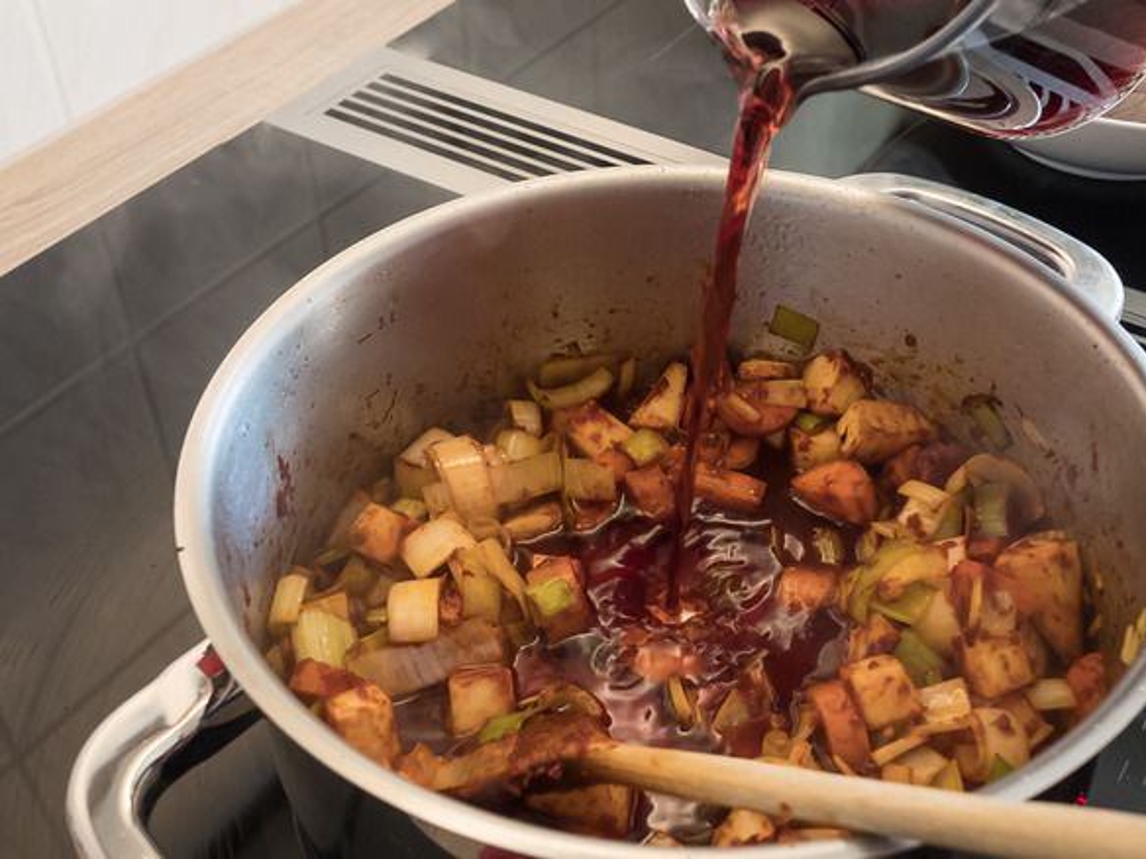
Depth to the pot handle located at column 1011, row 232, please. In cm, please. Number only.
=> 57.2
